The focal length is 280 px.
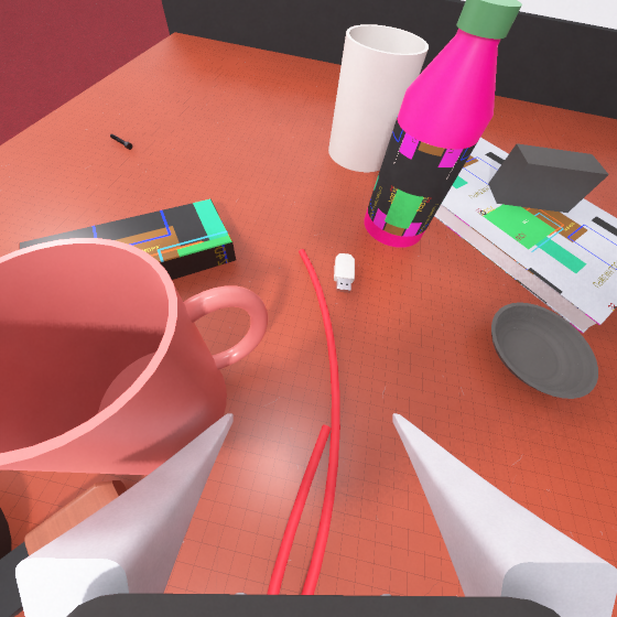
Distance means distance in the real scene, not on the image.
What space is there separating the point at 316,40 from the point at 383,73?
35.7cm

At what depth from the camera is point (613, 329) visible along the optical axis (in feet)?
0.82

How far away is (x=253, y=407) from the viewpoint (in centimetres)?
18.9

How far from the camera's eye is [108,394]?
0.18m

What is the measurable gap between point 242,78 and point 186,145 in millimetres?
212

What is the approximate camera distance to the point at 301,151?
357 mm

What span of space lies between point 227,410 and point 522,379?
0.681 feet

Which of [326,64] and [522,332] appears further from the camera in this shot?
[326,64]

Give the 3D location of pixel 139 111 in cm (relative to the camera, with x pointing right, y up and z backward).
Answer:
(-22.6, 26.3, -37.2)

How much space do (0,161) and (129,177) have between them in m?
0.14

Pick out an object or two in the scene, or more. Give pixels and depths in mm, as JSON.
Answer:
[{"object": "mug", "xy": [97, 349], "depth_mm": 162}, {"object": "book", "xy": [538, 242], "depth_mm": 280}, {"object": "bowl", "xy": [544, 350], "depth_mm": 228}, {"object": "plug", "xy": [344, 272], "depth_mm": 248}, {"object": "block", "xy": [545, 177], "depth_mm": 280}, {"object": "bottle", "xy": [439, 126], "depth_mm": 188}]

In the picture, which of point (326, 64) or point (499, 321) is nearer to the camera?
point (499, 321)

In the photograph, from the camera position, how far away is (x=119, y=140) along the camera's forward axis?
0.33 metres

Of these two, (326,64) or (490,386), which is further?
(326,64)

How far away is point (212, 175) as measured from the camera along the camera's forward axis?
0.32 m

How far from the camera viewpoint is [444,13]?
443 mm

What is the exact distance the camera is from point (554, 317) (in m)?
0.23

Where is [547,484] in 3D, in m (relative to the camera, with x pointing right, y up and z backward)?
(0.154, -0.114, -0.180)
